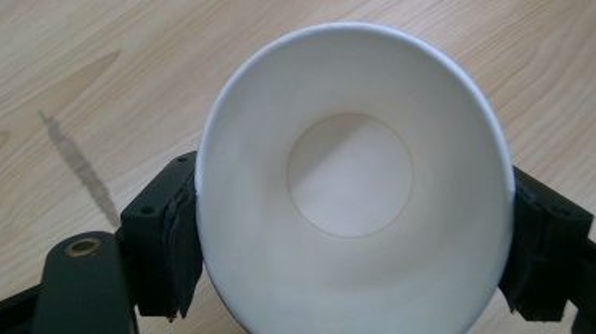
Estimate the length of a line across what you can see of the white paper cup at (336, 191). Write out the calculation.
True size ~ 7.2 cm
Endpoints: (198, 191), (513, 191)
Size in pixels = 513 - 198 = 315 px
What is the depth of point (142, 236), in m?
0.07
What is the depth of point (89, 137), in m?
0.18
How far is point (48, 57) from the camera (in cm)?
19.1
